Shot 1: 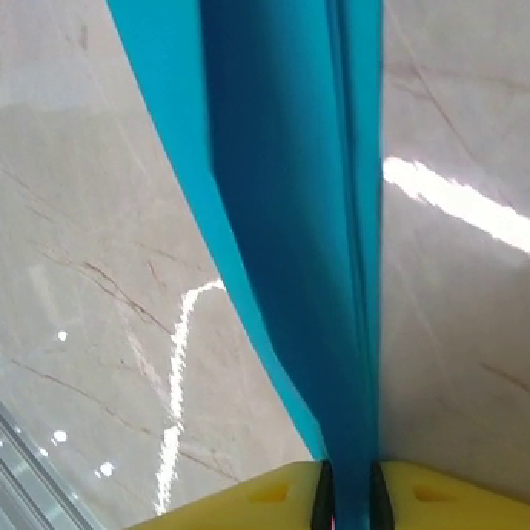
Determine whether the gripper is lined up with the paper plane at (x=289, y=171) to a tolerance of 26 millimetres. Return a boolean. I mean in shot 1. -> false
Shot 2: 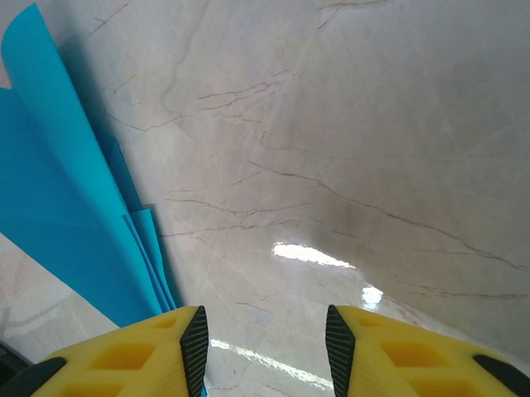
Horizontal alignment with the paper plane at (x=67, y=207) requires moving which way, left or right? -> left
